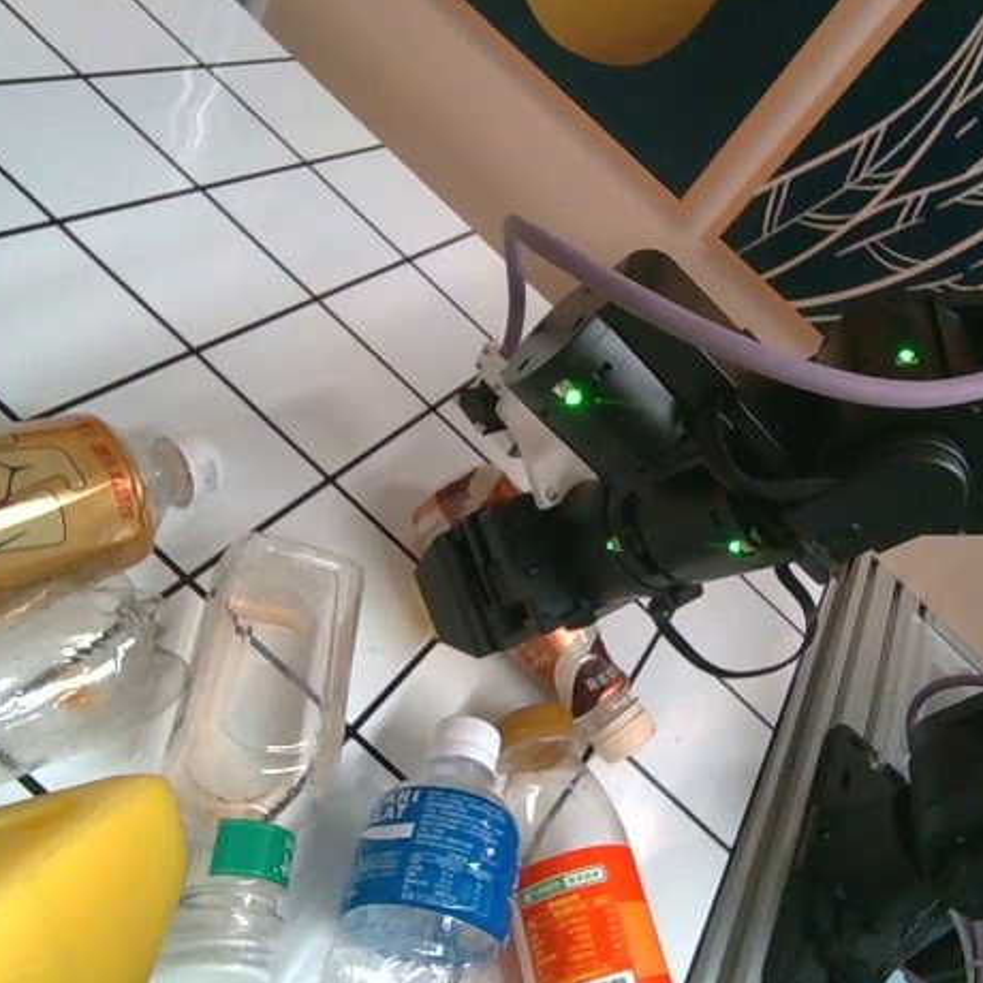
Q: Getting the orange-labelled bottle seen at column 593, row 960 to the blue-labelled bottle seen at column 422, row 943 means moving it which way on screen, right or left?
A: left
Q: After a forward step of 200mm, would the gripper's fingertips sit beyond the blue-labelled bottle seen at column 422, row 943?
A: yes
